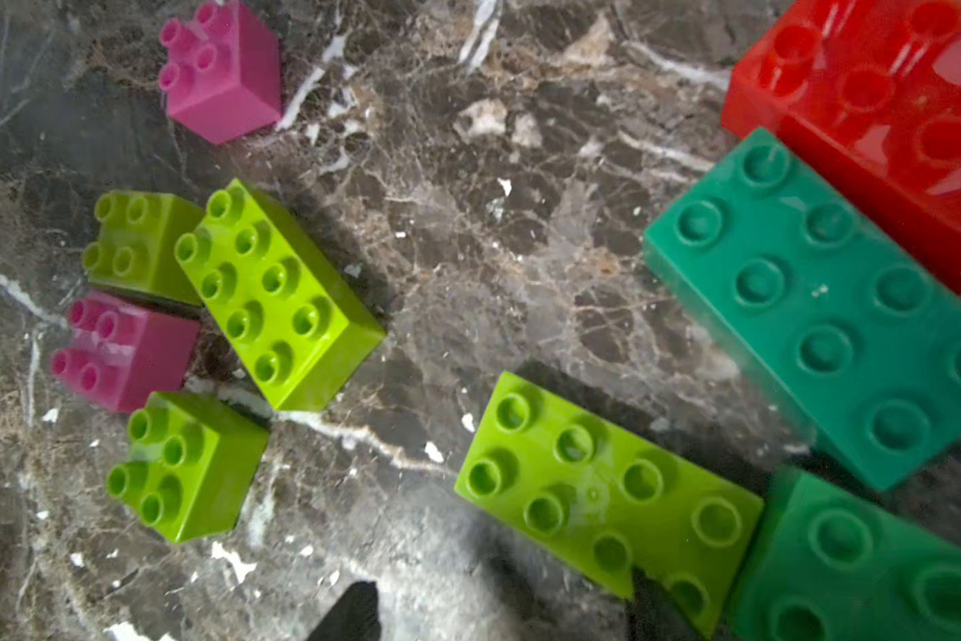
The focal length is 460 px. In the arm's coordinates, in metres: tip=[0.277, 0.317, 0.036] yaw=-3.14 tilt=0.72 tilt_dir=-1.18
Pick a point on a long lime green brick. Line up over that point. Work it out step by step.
Long lime green brick: pixel (601, 490)
Spot straight below the gripper: (530, 569)
Error right in the picture ≈ 0.020 m
Error up in the picture ≈ 0.021 m
Picture right, in the arm's axes = (cos(yaw), sin(yaw)) = (cos(-3.14), sin(-3.14)) = (-1.000, -0.002)
Picture up, in the arm's axes = (-sin(yaw), cos(yaw)) = (0.002, -1.000)
Move = error right * picture right + error up * picture up = 0.020 * (-1.000, -0.002) + 0.021 * (0.002, -1.000) = (-0.020, -0.021) m
New position = tip + move = (0.277, 0.317) + (-0.020, -0.021) = (0.257, 0.296) m
Distance to move = sqrt((-0.020)^2 + (-0.021)^2) = 0.029 m
Lined up before moving (within 0.02 m)? 0.029 >= 0.02, so no
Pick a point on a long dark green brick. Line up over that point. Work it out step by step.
Long dark green brick: pixel (840, 315)
Spot straight below the gripper: (530, 569)
Error right in the picture ≈ 0.067 m
Error up in the picture ≈ 0.054 m
Picture right, in the arm's axes = (cos(yaw), sin(yaw)) = (cos(-3.14), sin(-3.14)) = (-1.000, -0.002)
Picture up, in the arm's axes = (-sin(yaw), cos(yaw)) = (0.002, -1.000)
Move = error right * picture right + error up * picture up = 0.067 * (-1.000, -0.002) + 0.054 * (0.002, -1.000) = (-0.067, -0.054) m
New position = tip + move = (0.277, 0.317) + (-0.067, -0.054) = (0.210, 0.263) m
Distance to move = sqrt((-0.067)^2 + (-0.054)^2) = 0.086 m
Lined up before moving (within 0.02 m)? 0.086 >= 0.02, so no
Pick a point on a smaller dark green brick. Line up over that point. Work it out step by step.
Smaller dark green brick: pixel (866, 596)
Spot straight below the gripper: (530, 569)
Error right in the picture ≈ 0.066 m
Error up in the picture ≈ 0.007 m (measured in the arm's xy plane; from this camera angle, the point appears below the landing spot)
Picture right, in the arm's axes = (cos(yaw), sin(yaw)) = (cos(-3.14), sin(-3.14)) = (-1.000, -0.002)
Picture up, in the arm's axes = (-sin(yaw), cos(yaw)) = (0.002, -1.000)
Move = error right * picture right + error up * picture up = 0.066 * (-1.000, -0.002) + 0.007 * (0.002, -1.000) = (-0.066, -0.007) m
New position = tip + move = (0.277, 0.317) + (-0.066, -0.007) = (0.211, 0.310) m
Distance to move = sqrt((-0.066)^2 + (-0.007)^2) = 0.066 m
Lined up before moving (within 0.02 m)? 0.066 >= 0.02, so no
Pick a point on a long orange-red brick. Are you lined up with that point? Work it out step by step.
Long orange-red brick: pixel (938, 111)
Spot straight below the gripper: (530, 569)
Error right in the picture ≈ 0.086 m
Error up in the picture ≈ 0.089 m
Picture right, in the arm's axes = (cos(yaw), sin(yaw)) = (cos(-3.14), sin(-3.14)) = (-1.000, -0.002)
Picture up, in the arm's axes = (-sin(yaw), cos(yaw)) = (0.002, -1.000)
Move = error right * picture right + error up * picture up = 0.086 * (-1.000, -0.002) + 0.089 * (0.002, -1.000) = (-0.086, -0.089) m
New position = tip + move = (0.277, 0.317) + (-0.086, -0.089) = (0.191, 0.228) m
Distance to move = sqrt((-0.086)^2 + (-0.089)^2) = 0.124 m
Lined up (within 0.02 m)? 0.124 >= 0.02, so no
